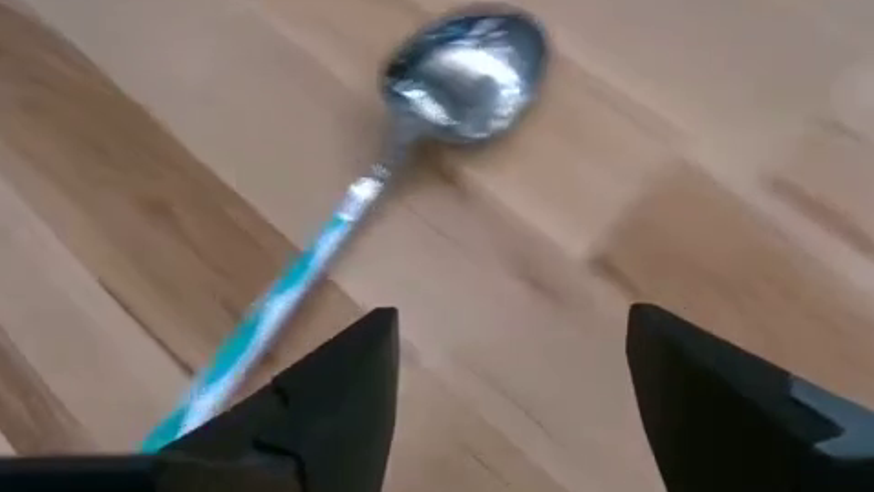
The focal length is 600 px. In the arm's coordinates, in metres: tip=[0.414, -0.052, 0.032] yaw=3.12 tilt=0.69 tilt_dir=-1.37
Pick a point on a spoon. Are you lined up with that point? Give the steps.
Spoon: pixel (463, 72)
Spot straight below the gripper: (532, 351)
Gap right in the picture: about -0.015 m
Gap up in the picture: about 0.073 m
Picture right, in the arm's axes = (cos(yaw), sin(yaw)) = (cos(3.12), sin(3.12)) = (-1.000, 0.022)
Picture up, in the arm's axes = (-sin(yaw), cos(yaw)) = (-0.022, -1.000)
Move = gap right * picture right + gap up * picture up = -0.015 * (-1.000, 0.022) + 0.073 * (-0.022, -1.000) = (0.013, -0.073) m
Target = tip + move = (0.414, -0.052) + (0.013, -0.073) = (0.427, -0.125) m
Distance to move = sqrt(0.013^2 + (-0.073)^2) = 0.074 m
Lined up (within 0.02 m)? 0.074 >= 0.02, so no
